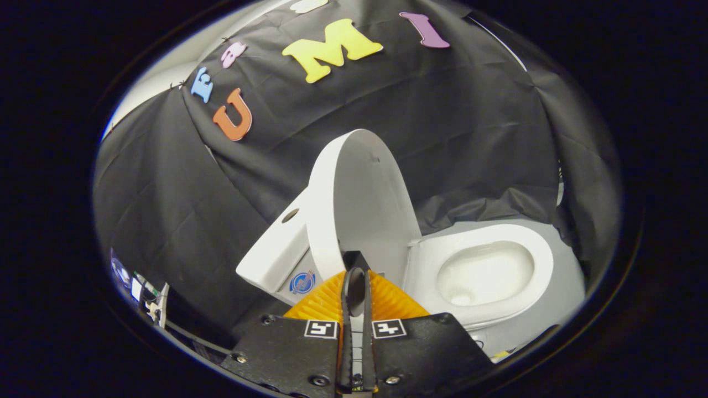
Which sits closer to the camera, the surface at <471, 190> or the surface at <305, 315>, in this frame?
Comparing the surface at <471, 190> with the surface at <305, 315>, the nearer to the camera is the surface at <305, 315>.
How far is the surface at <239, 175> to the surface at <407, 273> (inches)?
Between the surface at <239, 175> and the surface at <407, 273>, the distance is 48.4 inches.
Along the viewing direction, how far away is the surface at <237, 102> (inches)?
The image puts the surface at <237, 102> at a depth of 27.9 inches.
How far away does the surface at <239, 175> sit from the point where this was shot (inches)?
From where the picture was taken, the surface at <239, 175> is about 40.8 inches away.
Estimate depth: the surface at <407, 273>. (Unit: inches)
The range from the camera to the surface at <407, 273> is 16.7 inches.
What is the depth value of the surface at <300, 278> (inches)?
The camera is separated from the surface at <300, 278> by 9.6 inches.
